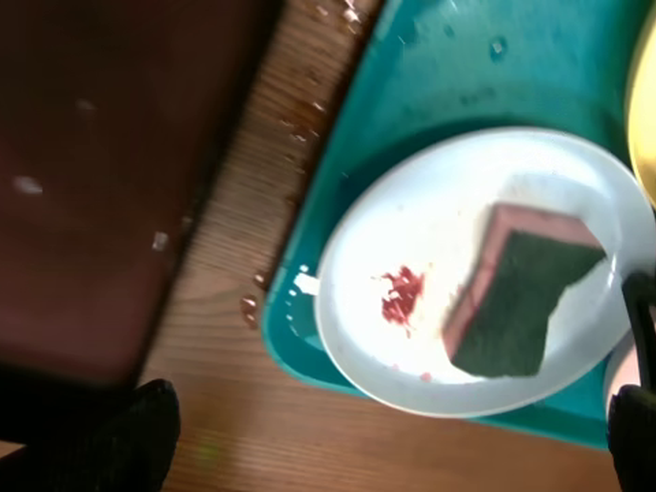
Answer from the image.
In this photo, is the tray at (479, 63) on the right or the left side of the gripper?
right
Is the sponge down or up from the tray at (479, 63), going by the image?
down
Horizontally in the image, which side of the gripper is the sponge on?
right
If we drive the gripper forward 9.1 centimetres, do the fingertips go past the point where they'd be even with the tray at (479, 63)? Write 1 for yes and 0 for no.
0
